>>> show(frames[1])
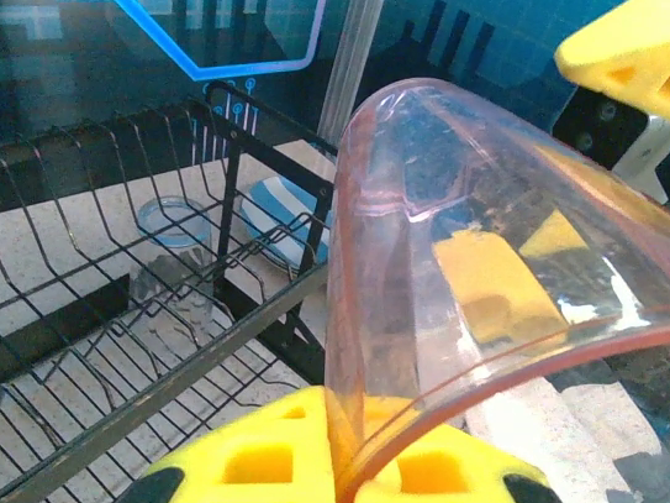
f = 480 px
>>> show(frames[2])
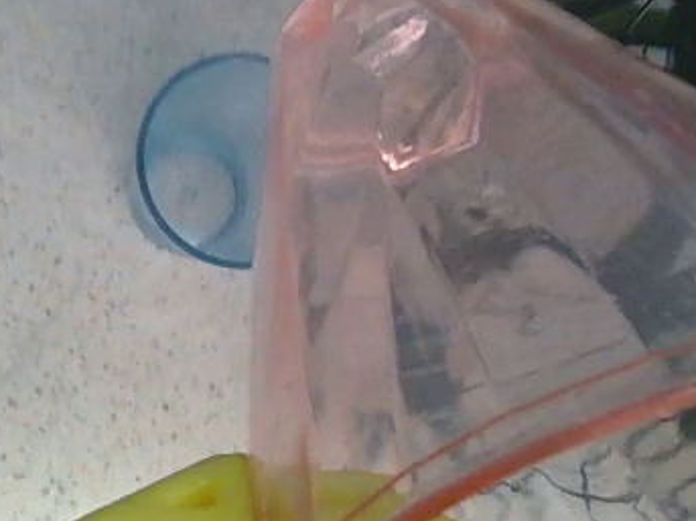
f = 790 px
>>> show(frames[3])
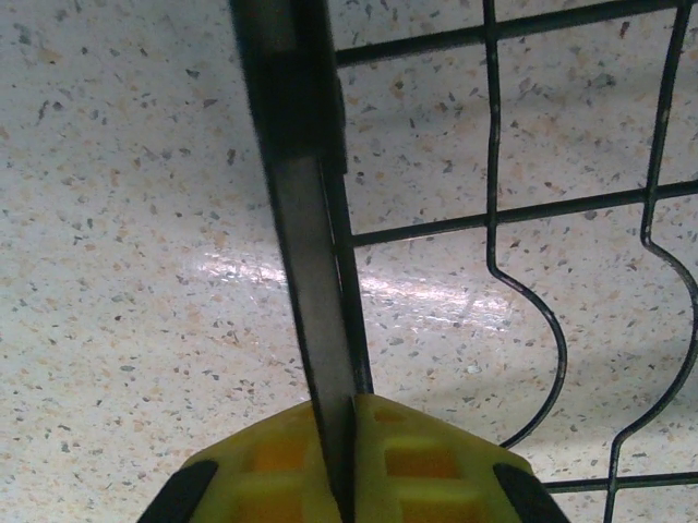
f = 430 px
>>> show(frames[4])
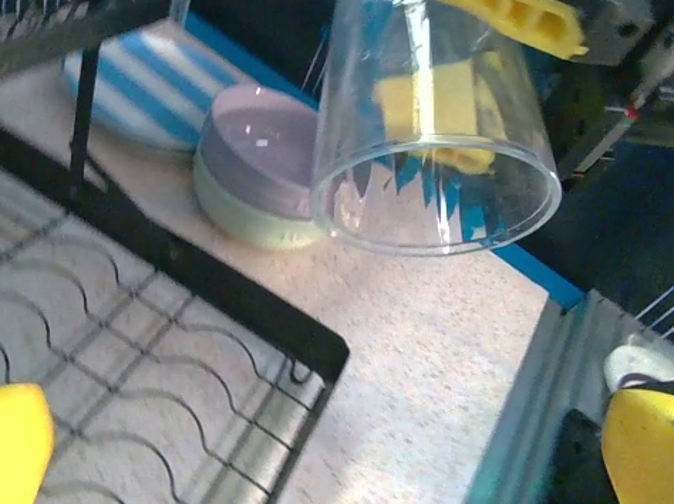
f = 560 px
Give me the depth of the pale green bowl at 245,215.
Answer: roughly 47.9 cm
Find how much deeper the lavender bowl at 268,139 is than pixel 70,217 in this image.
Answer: roughly 10.1 cm
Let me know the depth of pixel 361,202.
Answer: roughly 20.8 cm
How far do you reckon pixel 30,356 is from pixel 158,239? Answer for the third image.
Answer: roughly 6.5 cm
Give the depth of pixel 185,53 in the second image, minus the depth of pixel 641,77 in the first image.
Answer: 31.3 cm
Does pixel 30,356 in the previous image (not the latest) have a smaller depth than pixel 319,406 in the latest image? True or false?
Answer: true
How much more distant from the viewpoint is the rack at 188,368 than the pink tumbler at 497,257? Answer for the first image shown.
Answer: roughly 14.1 cm
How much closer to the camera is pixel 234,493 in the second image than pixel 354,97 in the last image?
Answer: 9.3 cm
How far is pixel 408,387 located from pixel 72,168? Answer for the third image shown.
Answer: roughly 12.3 cm
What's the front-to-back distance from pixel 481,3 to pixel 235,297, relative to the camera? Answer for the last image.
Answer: roughly 25.2 cm
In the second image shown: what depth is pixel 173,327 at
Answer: roughly 42.4 cm
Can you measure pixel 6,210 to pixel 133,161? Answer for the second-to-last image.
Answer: roughly 4.1 cm
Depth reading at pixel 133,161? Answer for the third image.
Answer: roughly 11.3 cm
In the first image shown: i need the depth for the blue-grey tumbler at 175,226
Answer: roughly 41.0 cm
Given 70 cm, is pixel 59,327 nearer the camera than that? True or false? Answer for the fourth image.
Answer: true
